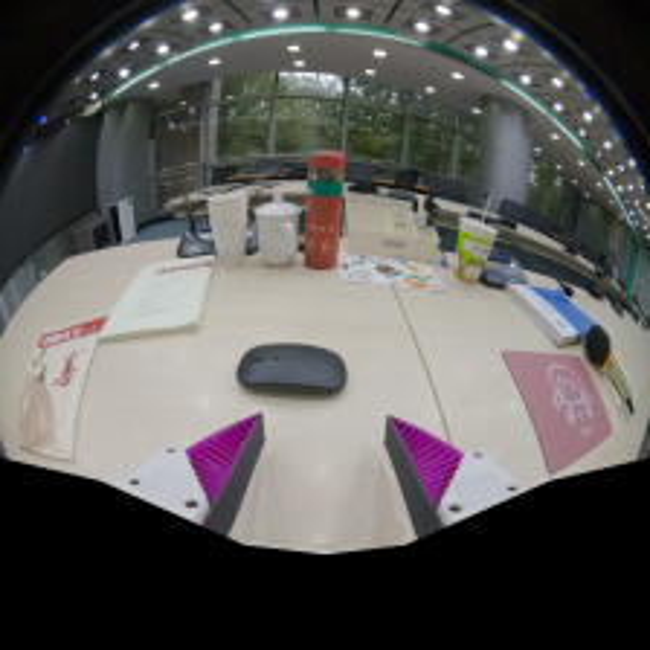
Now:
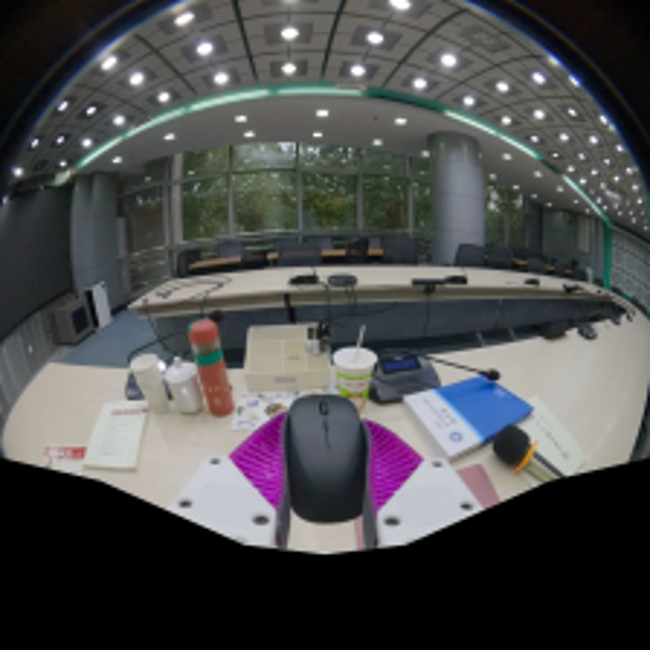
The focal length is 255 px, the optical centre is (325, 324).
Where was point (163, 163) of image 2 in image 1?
[203, 87]
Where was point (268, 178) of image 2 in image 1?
[310, 108]
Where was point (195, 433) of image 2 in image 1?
[292, 283]
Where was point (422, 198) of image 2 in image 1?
[463, 153]
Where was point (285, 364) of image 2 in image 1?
[391, 229]
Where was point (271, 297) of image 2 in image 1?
hidden
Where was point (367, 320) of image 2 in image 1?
hidden
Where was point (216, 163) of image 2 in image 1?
[259, 88]
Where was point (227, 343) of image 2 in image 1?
hidden
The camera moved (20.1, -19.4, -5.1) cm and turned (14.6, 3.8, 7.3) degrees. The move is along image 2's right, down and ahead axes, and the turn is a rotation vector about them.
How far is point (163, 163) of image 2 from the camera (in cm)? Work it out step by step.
In image 1: (203, 87)
Lens distortion: too large to triangulate
Depth ≈ 368.0 cm
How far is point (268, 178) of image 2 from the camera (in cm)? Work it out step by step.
In image 1: (310, 108)
Lens distortion: too large to triangulate
Depth ≈ 451.8 cm
